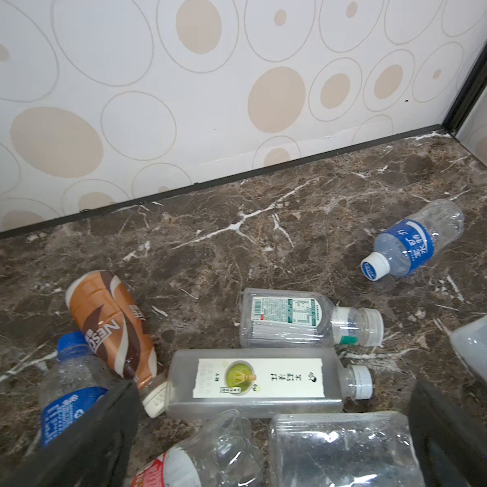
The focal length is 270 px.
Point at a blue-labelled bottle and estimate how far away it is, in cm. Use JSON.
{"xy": [418, 237], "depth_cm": 35.3}
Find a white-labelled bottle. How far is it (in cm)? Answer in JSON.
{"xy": [285, 318], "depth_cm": 29.4}
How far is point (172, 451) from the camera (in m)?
0.23
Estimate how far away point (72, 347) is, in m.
0.29
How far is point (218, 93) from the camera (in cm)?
41.9
